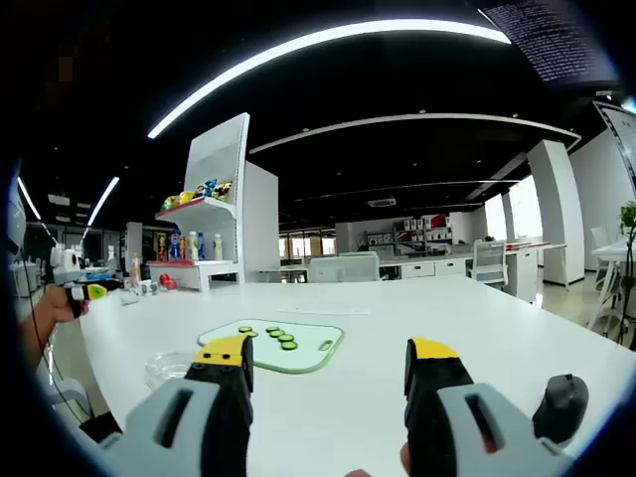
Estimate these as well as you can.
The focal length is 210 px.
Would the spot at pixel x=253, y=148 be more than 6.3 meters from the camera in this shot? no
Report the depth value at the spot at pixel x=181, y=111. The distance between the camera and the spot at pixel x=181, y=111 comes out to 1.63 meters.
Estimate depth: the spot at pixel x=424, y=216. The spot at pixel x=424, y=216 has a depth from the camera of 5.64 meters.
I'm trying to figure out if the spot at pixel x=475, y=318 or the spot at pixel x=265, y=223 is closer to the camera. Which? Depth-wise, of the spot at pixel x=475, y=318 and the spot at pixel x=265, y=223, the nearer is the spot at pixel x=475, y=318.
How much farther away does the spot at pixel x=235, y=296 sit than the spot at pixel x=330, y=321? The spot at pixel x=235, y=296 is more remote from the camera than the spot at pixel x=330, y=321 by 0.35 meters.
